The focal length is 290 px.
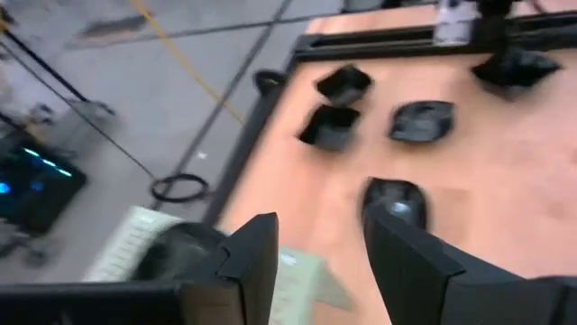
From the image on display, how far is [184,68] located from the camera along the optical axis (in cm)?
264.5

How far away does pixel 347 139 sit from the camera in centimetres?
46.8

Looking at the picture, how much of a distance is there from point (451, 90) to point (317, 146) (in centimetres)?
23.9

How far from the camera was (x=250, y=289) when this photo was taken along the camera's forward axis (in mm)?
67

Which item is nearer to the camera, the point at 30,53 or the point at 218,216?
the point at 218,216

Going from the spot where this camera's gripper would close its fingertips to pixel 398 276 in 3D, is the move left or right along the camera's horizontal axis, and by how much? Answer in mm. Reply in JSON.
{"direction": "right", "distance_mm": 19}

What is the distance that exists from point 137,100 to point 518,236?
2.842m

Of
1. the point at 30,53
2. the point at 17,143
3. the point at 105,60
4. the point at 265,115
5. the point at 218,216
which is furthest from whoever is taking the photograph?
the point at 105,60

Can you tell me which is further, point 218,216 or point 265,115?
point 265,115

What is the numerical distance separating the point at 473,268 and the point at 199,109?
2.283 metres

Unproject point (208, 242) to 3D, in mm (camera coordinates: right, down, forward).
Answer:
(-69, 65, 245)

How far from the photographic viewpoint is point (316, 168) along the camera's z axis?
473 mm

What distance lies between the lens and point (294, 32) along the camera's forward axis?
7.890 feet

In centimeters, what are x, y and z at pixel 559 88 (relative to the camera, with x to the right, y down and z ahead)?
(39.0, -11.2, 42.0)

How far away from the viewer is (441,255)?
0.067 metres

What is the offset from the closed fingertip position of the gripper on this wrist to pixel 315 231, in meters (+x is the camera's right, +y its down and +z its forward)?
(0.025, 0.073, 0.299)

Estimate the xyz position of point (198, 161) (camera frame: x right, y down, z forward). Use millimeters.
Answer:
(-584, -28, 1850)

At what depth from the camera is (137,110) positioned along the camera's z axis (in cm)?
246.6

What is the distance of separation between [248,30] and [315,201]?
2.626m

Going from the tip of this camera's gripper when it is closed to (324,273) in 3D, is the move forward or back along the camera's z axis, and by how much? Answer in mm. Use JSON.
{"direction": "forward", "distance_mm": 122}

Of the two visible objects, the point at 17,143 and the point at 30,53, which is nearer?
the point at 17,143

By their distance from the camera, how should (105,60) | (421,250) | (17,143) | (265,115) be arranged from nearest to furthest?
1. (421,250)
2. (265,115)
3. (17,143)
4. (105,60)

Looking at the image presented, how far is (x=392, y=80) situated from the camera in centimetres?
53.7

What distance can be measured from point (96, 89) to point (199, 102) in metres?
1.511

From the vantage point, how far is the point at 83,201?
1.987 m

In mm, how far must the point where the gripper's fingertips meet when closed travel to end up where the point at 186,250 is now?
175

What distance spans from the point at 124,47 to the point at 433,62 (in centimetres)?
379.5
